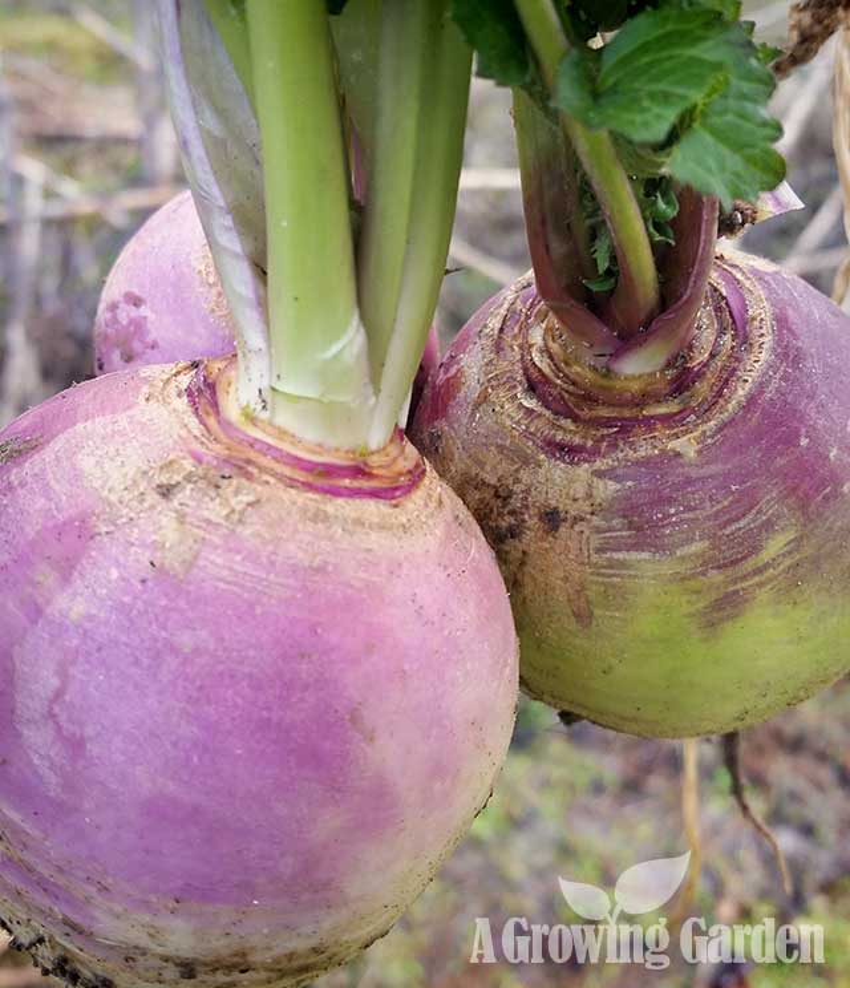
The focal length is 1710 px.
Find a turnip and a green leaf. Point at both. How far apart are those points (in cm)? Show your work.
Turnip: pixel (177, 299), depth ≈ 41.6 cm
Green leaf: pixel (652, 72), depth ≈ 30.6 cm
Offset in the image plane ≈ 10.5 cm
Depth offset = 41.6 - 30.6 = 11.0 cm
Distance = √(offset in the image plane² + depth offset²) = √(10.5² + 11.0²) = 15.2 cm
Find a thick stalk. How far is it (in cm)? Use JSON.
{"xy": [425, 214], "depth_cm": 34.9}
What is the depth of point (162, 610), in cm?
32.4
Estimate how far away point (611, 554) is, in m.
0.37
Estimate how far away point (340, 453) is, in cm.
34.4
